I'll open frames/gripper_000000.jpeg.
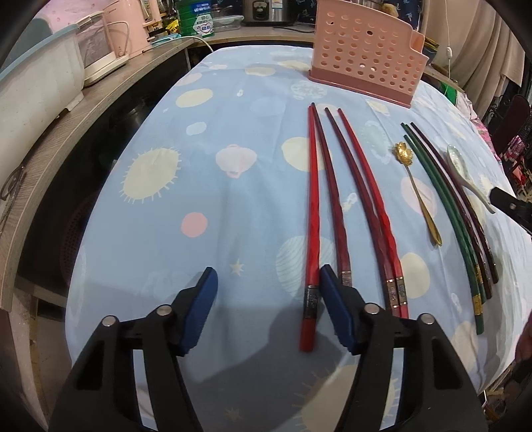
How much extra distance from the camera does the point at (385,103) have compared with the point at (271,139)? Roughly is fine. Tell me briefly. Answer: Something like 56mm.
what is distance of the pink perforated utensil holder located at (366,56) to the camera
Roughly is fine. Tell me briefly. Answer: Around 203mm.
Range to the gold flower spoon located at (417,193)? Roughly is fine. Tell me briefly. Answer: Approximately 155mm.
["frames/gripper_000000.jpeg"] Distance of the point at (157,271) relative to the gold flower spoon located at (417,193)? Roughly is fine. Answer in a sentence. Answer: I'd say 228mm.
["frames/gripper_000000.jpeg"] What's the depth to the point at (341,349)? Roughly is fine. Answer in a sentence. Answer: It's 96mm away.
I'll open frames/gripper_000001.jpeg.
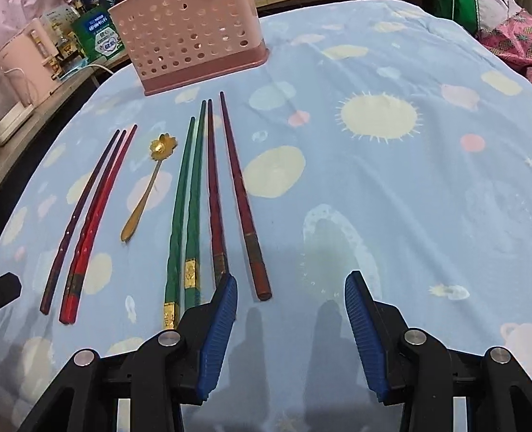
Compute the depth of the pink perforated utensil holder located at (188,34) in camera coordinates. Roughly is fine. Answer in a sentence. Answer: I'd say 308mm.
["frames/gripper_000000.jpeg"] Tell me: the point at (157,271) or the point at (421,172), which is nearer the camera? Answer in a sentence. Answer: That's the point at (157,271).
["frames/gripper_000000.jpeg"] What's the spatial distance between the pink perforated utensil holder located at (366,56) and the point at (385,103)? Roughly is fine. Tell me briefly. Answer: Estimated: 79mm.
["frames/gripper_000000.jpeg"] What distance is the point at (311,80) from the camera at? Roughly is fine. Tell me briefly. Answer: Close to 259mm.
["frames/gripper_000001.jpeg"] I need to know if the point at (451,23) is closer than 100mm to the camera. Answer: no
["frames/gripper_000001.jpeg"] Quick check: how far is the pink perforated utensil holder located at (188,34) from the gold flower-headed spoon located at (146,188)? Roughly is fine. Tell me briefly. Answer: Looks like 211mm.
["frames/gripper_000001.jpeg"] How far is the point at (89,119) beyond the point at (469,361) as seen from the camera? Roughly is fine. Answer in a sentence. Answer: That's about 346mm.
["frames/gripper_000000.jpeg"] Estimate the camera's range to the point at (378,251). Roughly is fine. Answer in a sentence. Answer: The depth is 126mm.
